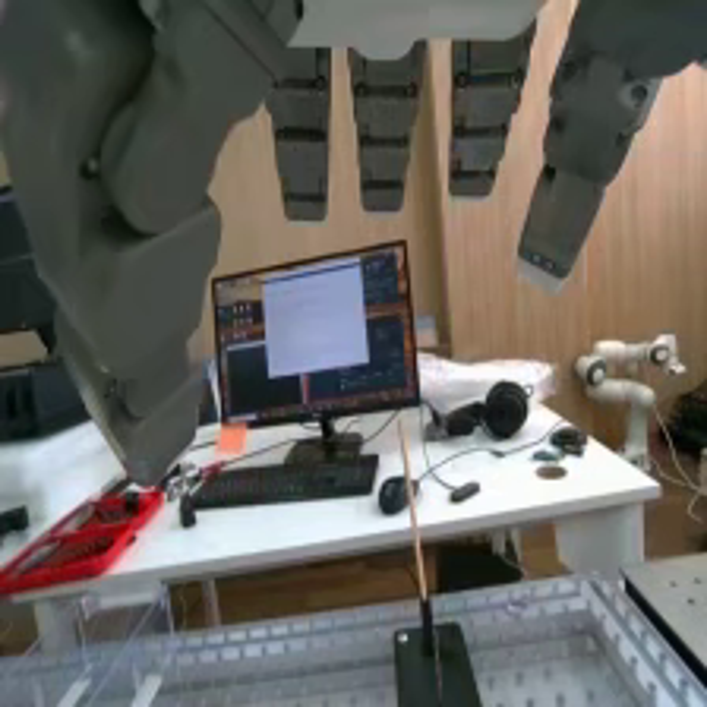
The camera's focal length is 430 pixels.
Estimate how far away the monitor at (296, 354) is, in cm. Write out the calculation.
Actual size ≈ 53.3 cm
Edge pixels: (220, 362), (415, 344)
Apparent size = √((415 − 220)² + (362 − 344)²) = 196 px
Distance from the camera = focal length × actual size ÷ apparent size = 430 × 53.3 ÷ 196 = 116.9 cm
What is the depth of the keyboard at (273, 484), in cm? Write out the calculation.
Actual size ≈ 43.1 cm
Edge pixels: (195, 493), (374, 474)
Apparent size = √((374 − 195)² + (493 − 474)²) = 180 px
Distance from the camera = focal length × actual size ÷ apparent size = 430 × 43.1 ÷ 180 = 103.0 cm
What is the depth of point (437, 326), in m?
2.83
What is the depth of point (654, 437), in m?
2.94
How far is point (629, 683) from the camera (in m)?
0.35
